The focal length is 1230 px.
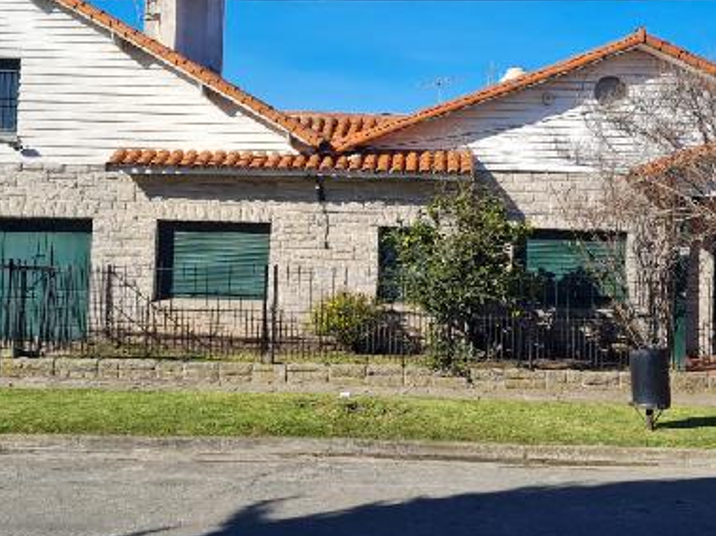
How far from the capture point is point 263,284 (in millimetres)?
19689

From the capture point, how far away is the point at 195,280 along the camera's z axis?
65.3 ft

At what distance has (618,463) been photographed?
12019 millimetres

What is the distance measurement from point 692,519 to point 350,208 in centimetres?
1108

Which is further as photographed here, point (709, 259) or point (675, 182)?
point (709, 259)

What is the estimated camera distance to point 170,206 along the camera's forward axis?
1980 centimetres

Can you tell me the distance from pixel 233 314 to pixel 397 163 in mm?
3535

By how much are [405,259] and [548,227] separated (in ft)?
10.3

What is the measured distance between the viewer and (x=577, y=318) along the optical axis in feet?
62.3

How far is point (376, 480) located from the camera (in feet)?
35.0

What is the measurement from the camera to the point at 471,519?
29.7ft

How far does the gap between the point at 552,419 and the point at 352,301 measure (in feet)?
17.8

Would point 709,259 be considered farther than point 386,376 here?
Yes

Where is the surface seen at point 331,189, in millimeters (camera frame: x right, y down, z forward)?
(-419, -1254, 19613)

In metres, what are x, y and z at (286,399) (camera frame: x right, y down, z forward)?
(-0.87, 1.59, 15.10)

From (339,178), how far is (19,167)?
5.29 metres

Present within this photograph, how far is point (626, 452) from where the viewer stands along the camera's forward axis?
12.2 metres

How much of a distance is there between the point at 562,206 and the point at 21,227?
8.86 metres

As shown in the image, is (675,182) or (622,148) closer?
(675,182)

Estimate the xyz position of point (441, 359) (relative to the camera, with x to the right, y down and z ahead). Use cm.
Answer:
(116, 127, 1714)

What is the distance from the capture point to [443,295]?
56.2ft
